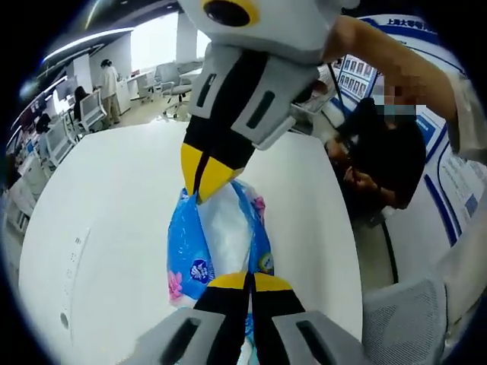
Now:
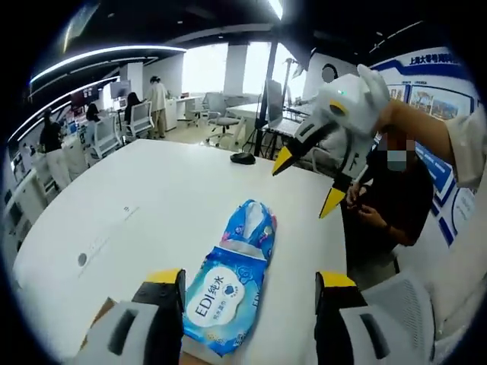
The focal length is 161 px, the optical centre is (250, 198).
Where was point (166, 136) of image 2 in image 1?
[120, 120]
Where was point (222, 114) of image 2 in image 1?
[176, 83]
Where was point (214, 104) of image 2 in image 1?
[167, 75]
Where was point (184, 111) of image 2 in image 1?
[137, 89]
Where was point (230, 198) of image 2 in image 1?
hidden
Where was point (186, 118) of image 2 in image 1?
[140, 96]
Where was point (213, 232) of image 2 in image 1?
hidden
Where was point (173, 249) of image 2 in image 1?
[141, 289]
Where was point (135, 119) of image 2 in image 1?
[85, 114]
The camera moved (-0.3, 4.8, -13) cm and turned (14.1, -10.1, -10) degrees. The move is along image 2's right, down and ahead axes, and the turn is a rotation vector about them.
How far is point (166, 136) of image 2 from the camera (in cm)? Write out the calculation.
In image 1: (120, 120)
Lens distortion: too large to triangulate
Depth by eye ≈ 302.3 cm
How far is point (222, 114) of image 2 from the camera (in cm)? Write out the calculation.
In image 1: (176, 83)
Lens distortion: too large to triangulate
Depth by eye ≈ 253.9 cm
